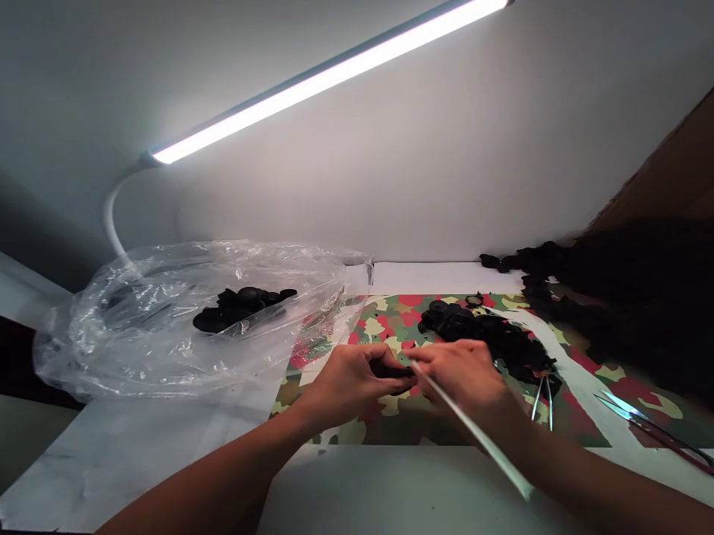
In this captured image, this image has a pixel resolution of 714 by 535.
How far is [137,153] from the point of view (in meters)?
0.276

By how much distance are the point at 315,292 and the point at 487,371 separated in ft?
0.970

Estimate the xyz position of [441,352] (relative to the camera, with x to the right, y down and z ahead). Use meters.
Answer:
(0.084, 0.112, 0.226)

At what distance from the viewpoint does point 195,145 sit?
261 mm

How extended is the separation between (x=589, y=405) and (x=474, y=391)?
0.233 meters

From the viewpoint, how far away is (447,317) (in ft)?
1.230

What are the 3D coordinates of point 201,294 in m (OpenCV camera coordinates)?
(-0.289, 0.068, 0.456)

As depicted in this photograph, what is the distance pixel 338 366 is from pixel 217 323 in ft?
0.881

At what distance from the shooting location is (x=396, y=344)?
0.374m

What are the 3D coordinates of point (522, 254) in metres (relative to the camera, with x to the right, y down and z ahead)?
(0.382, -0.040, 0.512)

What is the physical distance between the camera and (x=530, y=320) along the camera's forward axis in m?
0.388

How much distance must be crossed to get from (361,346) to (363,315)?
17.3cm

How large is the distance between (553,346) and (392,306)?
263 millimetres

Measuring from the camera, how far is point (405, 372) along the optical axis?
0.257m

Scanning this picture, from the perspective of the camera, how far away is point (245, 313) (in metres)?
0.424

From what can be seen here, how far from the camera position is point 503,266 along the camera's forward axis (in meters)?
0.518

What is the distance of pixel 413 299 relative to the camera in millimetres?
457

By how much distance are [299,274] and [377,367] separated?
9.57 inches
